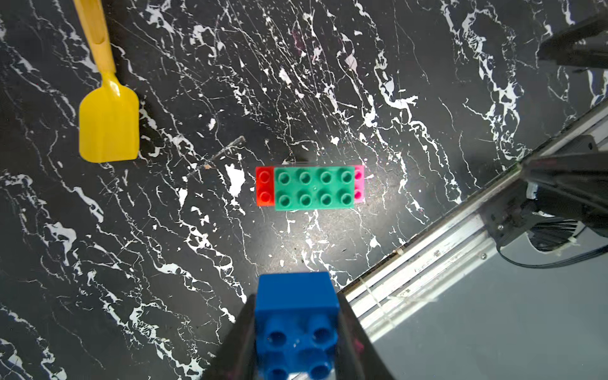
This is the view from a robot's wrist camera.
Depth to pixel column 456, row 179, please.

12.6 inches

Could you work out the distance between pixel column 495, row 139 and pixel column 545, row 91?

3.9 inches

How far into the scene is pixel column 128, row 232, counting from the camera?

11.3 inches

